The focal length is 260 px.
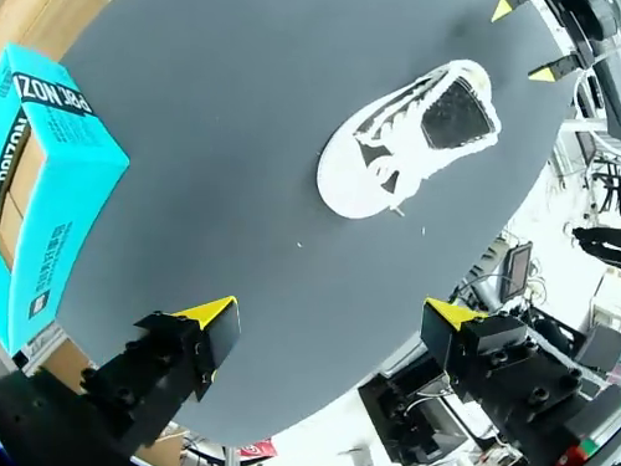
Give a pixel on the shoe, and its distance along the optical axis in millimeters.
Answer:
(410, 136), 206 millimeters

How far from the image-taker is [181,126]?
253 mm

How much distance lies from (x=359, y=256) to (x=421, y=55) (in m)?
0.28

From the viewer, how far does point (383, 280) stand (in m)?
0.33

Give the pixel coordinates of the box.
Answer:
(32, 184)

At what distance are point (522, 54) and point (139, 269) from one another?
71.4 centimetres

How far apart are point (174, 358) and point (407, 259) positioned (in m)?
0.31

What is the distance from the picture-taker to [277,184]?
0.927ft

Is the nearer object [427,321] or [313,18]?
[427,321]

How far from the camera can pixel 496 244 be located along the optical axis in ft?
3.18

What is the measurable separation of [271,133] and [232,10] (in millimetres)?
175

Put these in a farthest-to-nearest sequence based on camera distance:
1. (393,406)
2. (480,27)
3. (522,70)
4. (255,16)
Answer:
(393,406)
(522,70)
(480,27)
(255,16)

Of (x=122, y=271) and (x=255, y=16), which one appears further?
(x=122, y=271)

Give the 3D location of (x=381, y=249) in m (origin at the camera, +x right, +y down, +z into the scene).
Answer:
(0.088, 0.021, 0.317)

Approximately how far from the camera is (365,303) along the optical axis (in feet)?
1.09

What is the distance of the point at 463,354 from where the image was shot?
0.240ft

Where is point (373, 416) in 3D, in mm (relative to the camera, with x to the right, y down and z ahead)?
(307, 996, 1126)

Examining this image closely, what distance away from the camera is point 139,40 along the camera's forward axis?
0.21 metres

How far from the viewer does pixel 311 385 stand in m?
0.36
